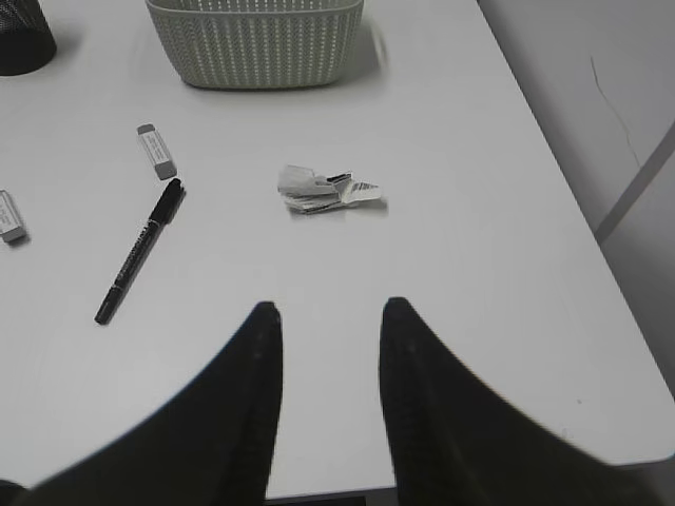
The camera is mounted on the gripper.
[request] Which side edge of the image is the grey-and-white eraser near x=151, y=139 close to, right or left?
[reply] left
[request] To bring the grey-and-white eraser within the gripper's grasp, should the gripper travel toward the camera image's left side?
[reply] yes
